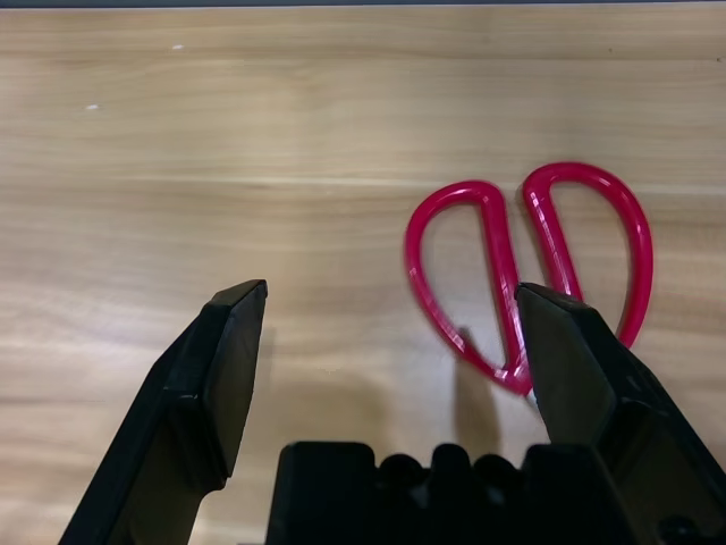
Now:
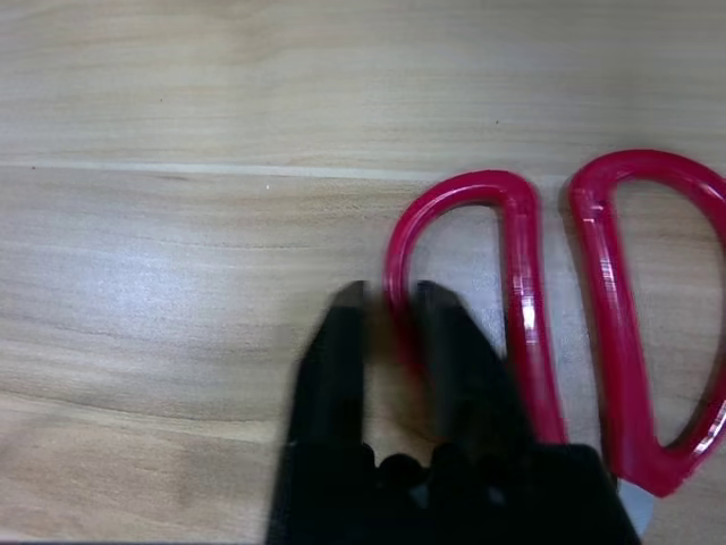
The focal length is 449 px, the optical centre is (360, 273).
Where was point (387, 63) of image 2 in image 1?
[404, 109]
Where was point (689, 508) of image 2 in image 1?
hidden
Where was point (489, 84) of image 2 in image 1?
[470, 123]
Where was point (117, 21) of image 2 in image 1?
[213, 79]
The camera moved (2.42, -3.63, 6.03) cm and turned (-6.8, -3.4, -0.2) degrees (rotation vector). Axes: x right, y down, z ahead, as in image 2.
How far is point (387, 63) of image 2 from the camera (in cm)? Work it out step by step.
Same point in image 1: (404, 109)
Lens distortion: small
With the camera's turn undone = (404, 109) rotated by (6.8, 3.4, 0.2) degrees = (435, 44)
Parallax in x = 435 - 387 = 48 px
Pixels from centre = 435 - 360 = 75 px
Depth = (focal length * move right - pixels from centre * move ahead) / parallax = (449 * 2.42 - 75 * 6.03) / 48 = (1086.58 - 452.25) / 48 = 634.33 / 48 = 13.2 cm
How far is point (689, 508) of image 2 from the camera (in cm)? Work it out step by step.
Same point in image 1: hidden, so can't triangulate
Estimated depth: about 10.4 cm
